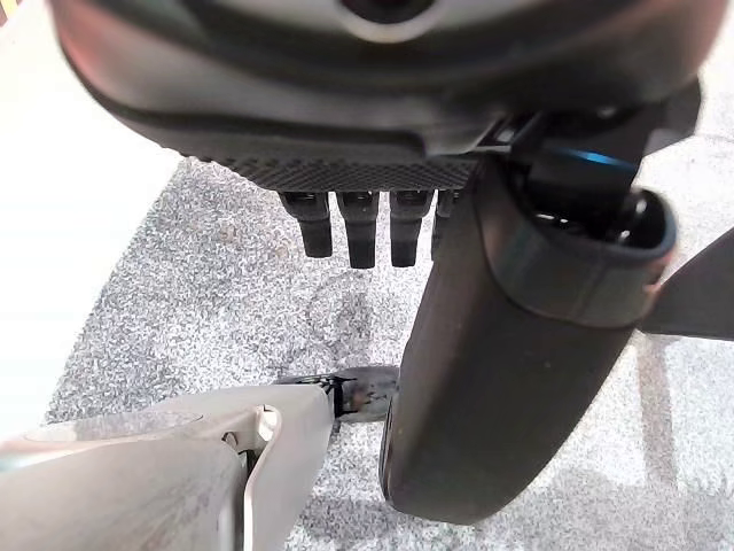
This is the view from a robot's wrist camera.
How far does pixel (188, 386) lie from the point of view of this shot? Answer: That's 44.2 centimetres.
What is the distance between pixel (161, 308) and pixel (188, 386), measured point to point? Answer: 11.4 centimetres or so.
Along the viewing direction, how far away is pixel (634, 403)? Answer: Its depth is about 48.4 centimetres.
